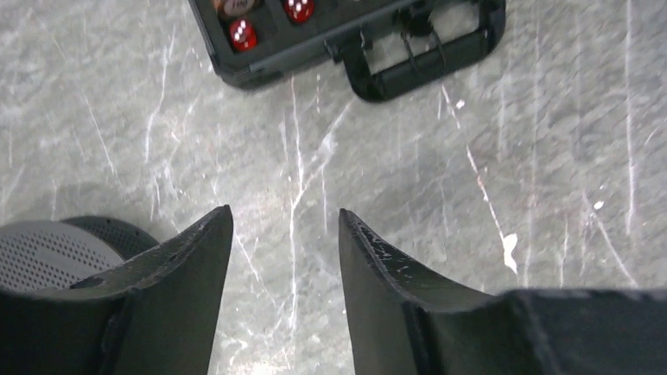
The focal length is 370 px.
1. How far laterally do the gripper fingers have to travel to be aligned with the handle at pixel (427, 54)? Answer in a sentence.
It comes to 110 mm right.
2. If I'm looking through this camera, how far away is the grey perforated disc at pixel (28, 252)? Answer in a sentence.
That's 283 mm.
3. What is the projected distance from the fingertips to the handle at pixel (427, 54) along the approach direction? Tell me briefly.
Something like 192 mm.
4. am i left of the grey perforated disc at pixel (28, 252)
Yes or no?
No.
